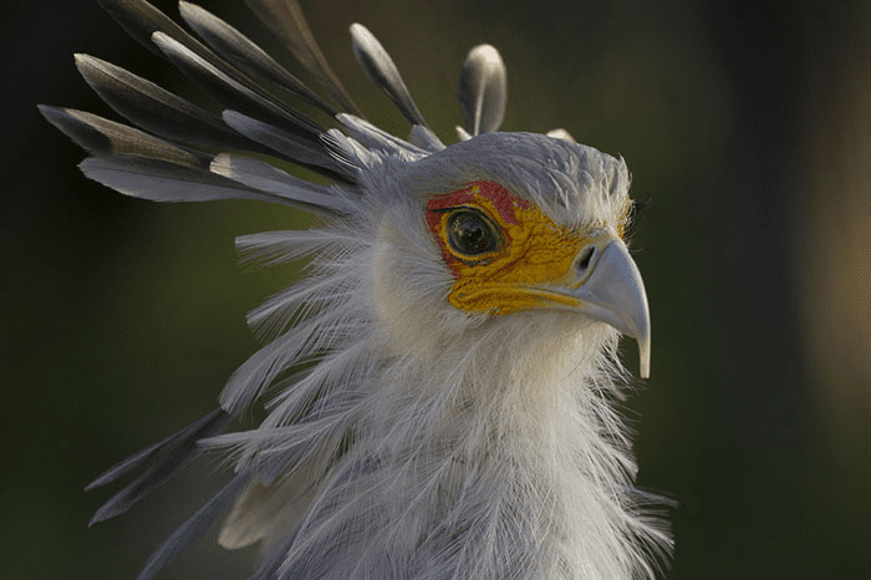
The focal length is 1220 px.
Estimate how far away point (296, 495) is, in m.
0.486
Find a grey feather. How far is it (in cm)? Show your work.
Pixel: (171, 182)
Opposite edges: (81, 167), (325, 209)
Size in the image = sqrt((325 - 81)^2 + (209 - 167)^2) = 248 px
Physical size ≈ 9.5 cm
Depth = focal length * physical size / size in the image = 1220 * 9.5 / 248 = 46.7 cm
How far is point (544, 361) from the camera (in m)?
0.465
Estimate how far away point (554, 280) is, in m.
0.442
